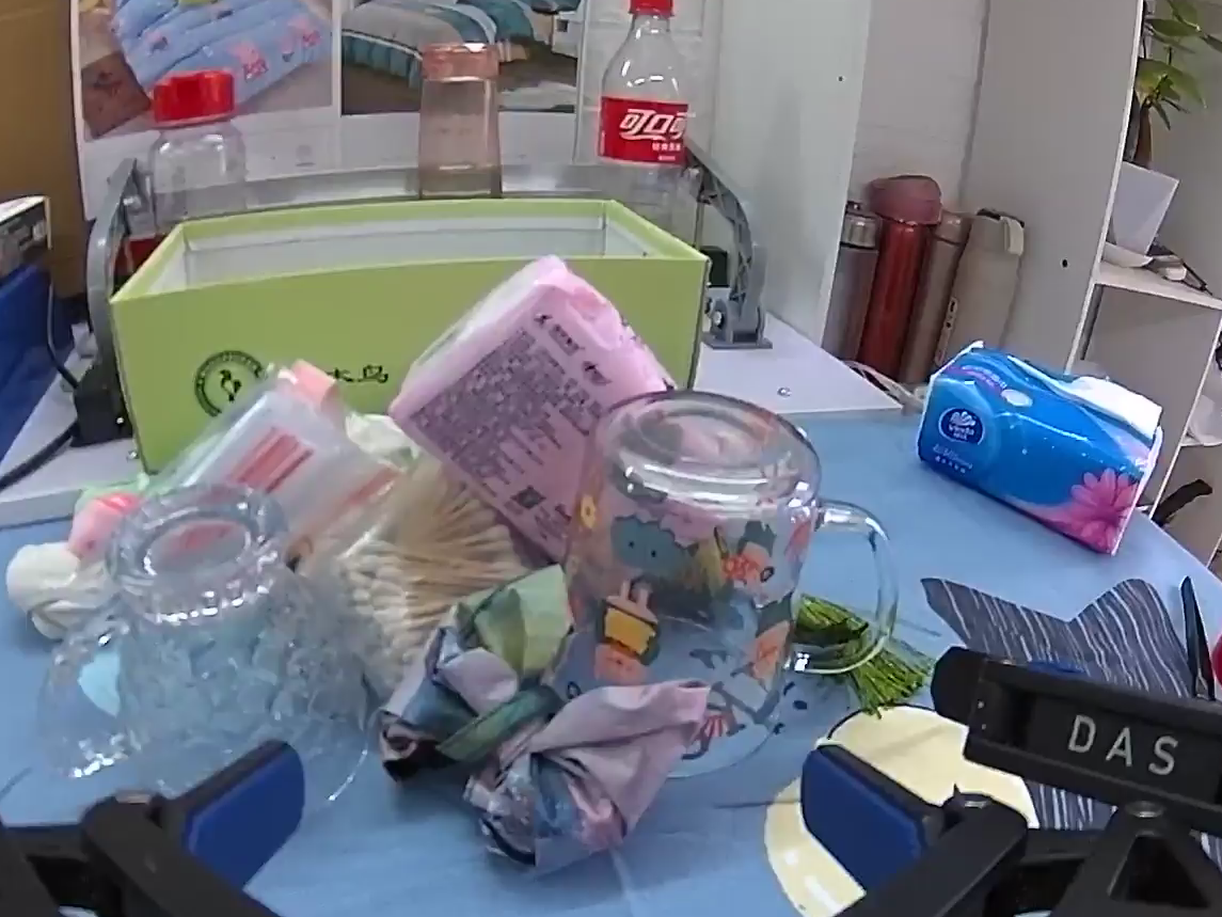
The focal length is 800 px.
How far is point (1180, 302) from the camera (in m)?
0.740
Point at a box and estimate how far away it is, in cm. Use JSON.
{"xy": [411, 298], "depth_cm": 33.4}
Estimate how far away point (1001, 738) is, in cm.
13.8
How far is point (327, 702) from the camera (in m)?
0.220
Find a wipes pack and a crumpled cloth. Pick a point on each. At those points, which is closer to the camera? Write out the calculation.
Wipes pack: pixel (528, 383), depth ~ 24.2 cm
Crumpled cloth: pixel (539, 725), depth ~ 21.9 cm
Depths: 21.9 < 24.2
Closer to the camera: crumpled cloth
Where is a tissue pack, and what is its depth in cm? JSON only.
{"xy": [1041, 447], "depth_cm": 36.3}
